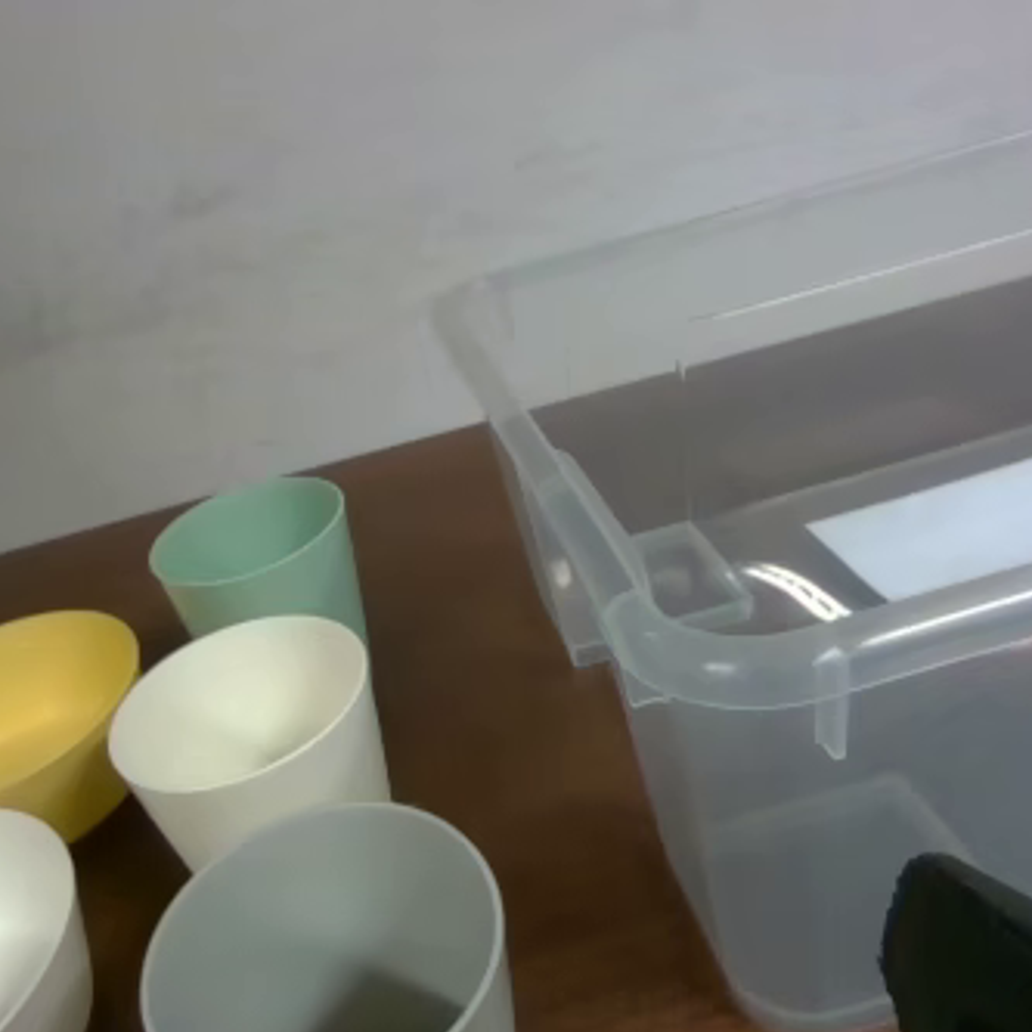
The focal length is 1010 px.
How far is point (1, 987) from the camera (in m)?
0.318
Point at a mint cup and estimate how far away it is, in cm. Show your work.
Location: (212, 553)
Endpoints: (150, 557), (351, 557)
Span in the image = 351 - 150 = 201 px
True span ≈ 7.7 cm
Depth = focal length · true span / span in the image = 1010 · 7.7 / 201 = 38.7 cm
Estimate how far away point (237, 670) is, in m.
0.319
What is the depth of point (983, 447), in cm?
45.5
